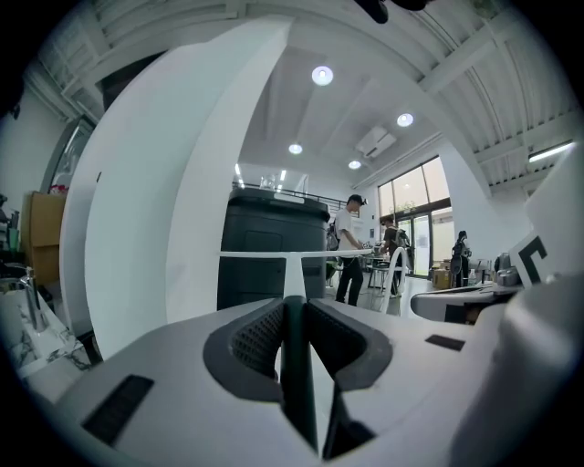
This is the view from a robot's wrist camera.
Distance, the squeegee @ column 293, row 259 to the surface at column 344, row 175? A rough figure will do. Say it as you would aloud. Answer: Twenty-two feet.
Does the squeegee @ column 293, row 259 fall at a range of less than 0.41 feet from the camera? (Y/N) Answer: N.
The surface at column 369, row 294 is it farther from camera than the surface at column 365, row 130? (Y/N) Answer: N.
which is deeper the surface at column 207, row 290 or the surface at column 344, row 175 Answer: The surface at column 344, row 175.
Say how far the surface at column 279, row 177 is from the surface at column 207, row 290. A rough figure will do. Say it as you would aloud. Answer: Twenty feet.
